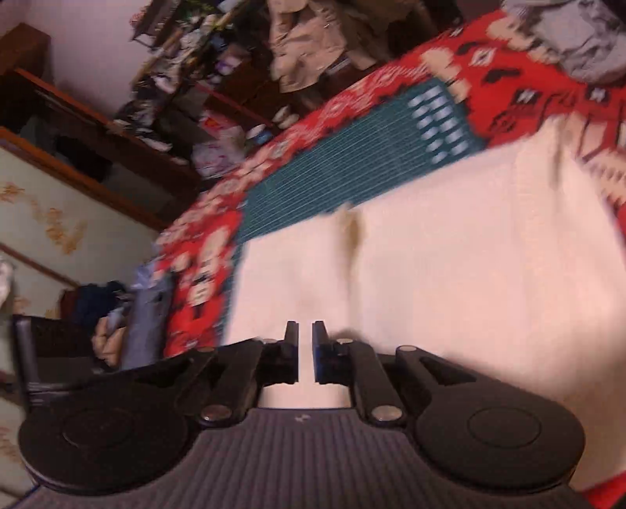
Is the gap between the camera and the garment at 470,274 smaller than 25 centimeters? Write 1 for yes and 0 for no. 1
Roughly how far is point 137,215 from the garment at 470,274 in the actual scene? Best guess: 206.9 centimeters.
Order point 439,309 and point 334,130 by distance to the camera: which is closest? That would be point 439,309.
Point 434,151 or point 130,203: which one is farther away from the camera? Point 130,203 is the farther one.
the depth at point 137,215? It's roughly 177.1 centimeters from the lens.
